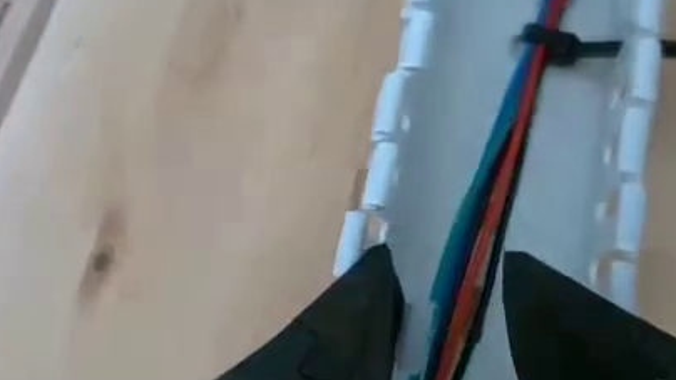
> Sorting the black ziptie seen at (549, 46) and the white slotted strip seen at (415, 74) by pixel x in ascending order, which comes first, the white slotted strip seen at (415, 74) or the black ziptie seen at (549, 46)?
The white slotted strip
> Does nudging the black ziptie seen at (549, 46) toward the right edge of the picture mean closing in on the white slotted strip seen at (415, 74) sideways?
No
